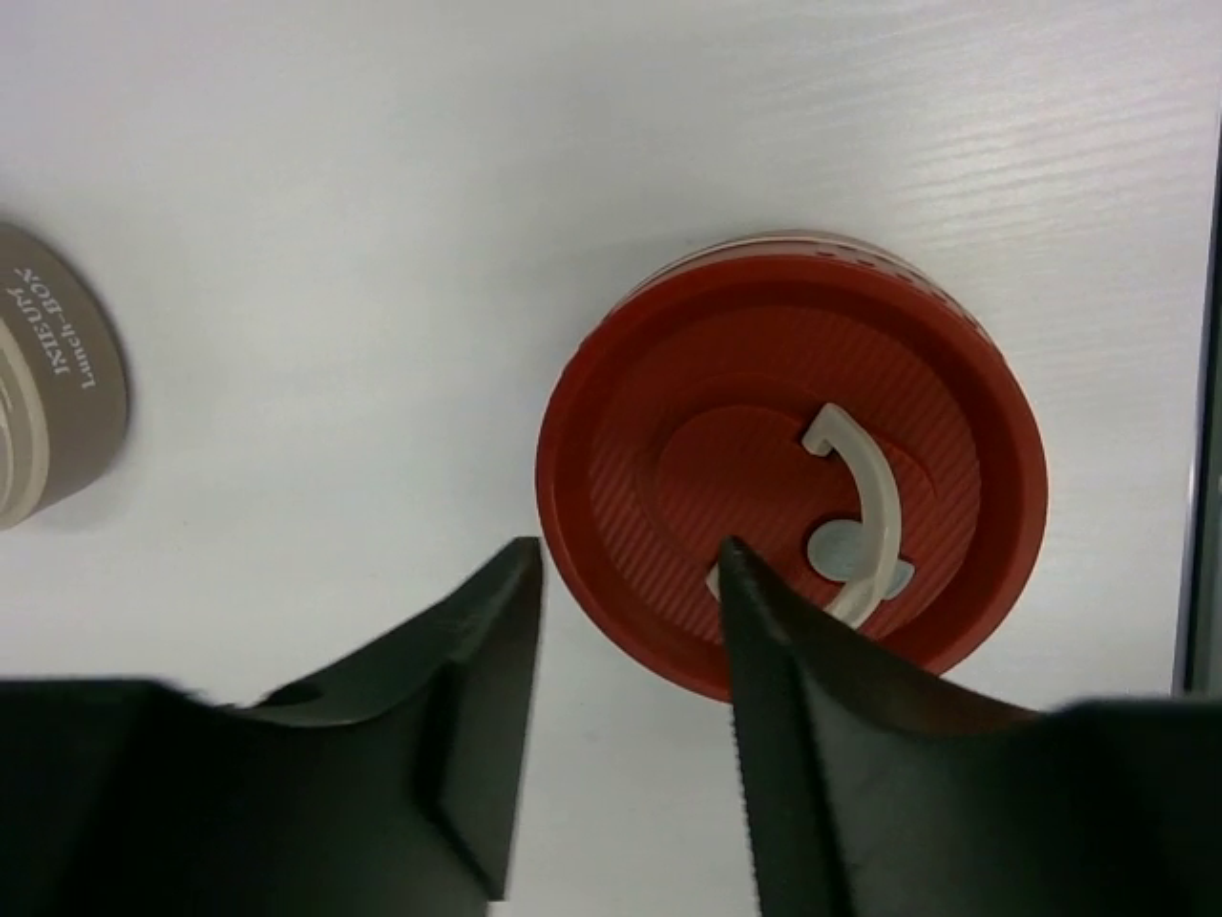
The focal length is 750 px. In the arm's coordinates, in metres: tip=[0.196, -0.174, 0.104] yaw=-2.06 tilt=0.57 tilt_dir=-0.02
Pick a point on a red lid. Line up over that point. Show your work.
Red lid: pixel (680, 411)
Where the gripper would land: (664, 493)
Offset right in the image ≈ 0.003 m
Offset up in the image ≈ 0.020 m
Image right, in the arm's axes = (cos(yaw), sin(yaw)) = (cos(-2.06), sin(-2.06)) = (-0.470, -0.883)
Image up, in the arm's axes = (-sin(yaw), cos(yaw)) = (0.883, -0.470)
Move = offset right * image right + offset up * image up = 0.003 * (-0.470, -0.883) + 0.020 * (0.883, -0.470) = (0.016, -0.012) m
Goal = tip + move = (0.196, -0.174) + (0.016, -0.012) = (0.212, -0.186) m
Length of the move = sqrt(0.016^2 + (-0.012)^2) = 0.02000 m
Lined up before moving (within 0.02 m)? 0.02000 >= 0.02, so no
